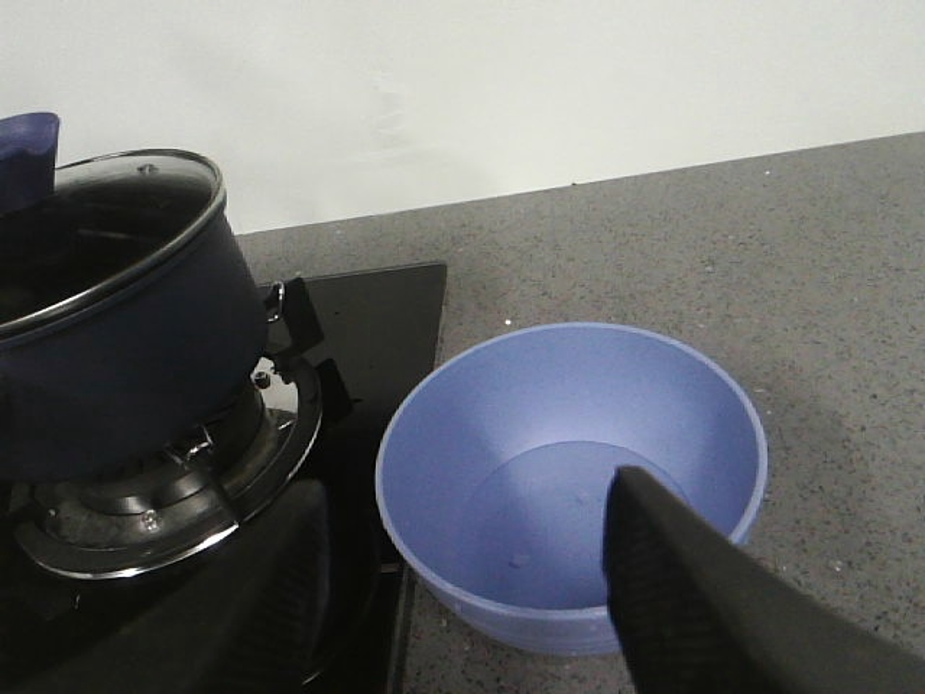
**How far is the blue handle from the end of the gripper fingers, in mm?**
314 millimeters

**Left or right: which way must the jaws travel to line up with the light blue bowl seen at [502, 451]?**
right

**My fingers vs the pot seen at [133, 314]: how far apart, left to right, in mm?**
133 millimeters to the left

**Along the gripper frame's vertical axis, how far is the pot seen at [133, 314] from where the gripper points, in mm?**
23 millimeters down

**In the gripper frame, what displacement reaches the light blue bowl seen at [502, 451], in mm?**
19 millimeters to the right, 109 millimeters down, 211 millimeters forward

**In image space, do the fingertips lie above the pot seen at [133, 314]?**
no

